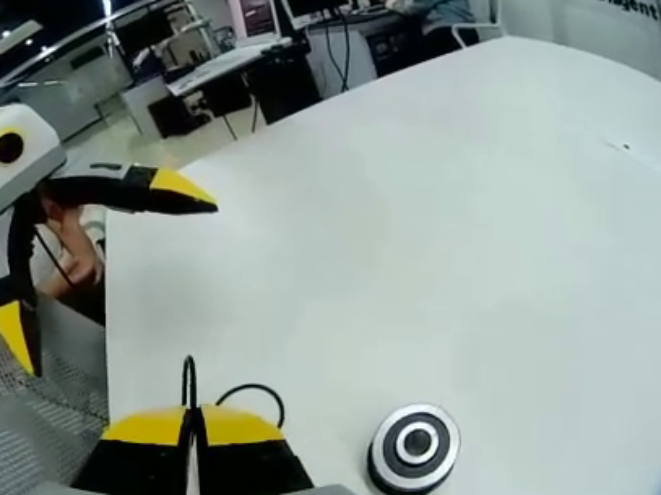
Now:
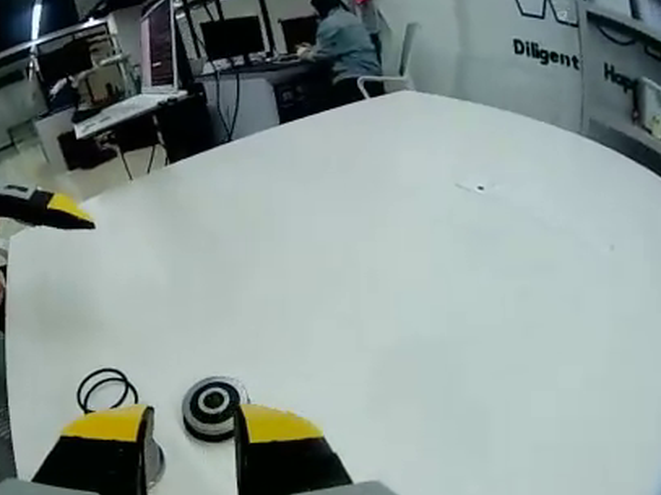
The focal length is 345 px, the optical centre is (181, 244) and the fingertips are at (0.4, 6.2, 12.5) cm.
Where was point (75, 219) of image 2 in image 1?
[190, 201]
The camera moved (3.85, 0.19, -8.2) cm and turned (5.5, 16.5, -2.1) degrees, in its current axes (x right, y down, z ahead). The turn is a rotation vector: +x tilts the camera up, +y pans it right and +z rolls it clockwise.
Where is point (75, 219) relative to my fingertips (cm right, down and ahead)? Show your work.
Same point in image 1: (190, 201)
Lens distortion: too large to triangulate
Depth by eye ≈ 30.0 cm
Right of the camera ≈ -9.6 cm
Down from the camera ≈ -2.2 cm
Offset = (right, down, depth) - fingertips = (-9.6, -2.2, 30.0) - (0.4, 6.2, 12.5) = (-10.0, -8.4, 17.5) cm
Would closing now pinch that exact spot? no
